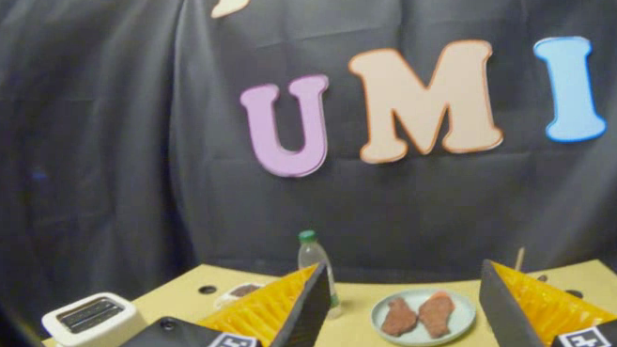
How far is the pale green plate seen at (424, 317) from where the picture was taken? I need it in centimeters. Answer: About 51.7 centimeters from the camera.
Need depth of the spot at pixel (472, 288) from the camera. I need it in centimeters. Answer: I'd estimate 64.7 centimeters.
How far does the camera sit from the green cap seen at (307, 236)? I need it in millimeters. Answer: The depth is 589 millimeters.
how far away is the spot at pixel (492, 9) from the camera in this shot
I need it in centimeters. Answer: Close to 58.7 centimeters.
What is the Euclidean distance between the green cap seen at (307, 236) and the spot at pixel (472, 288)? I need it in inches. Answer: Straight line: 17.6 inches.
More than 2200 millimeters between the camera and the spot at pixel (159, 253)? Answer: no
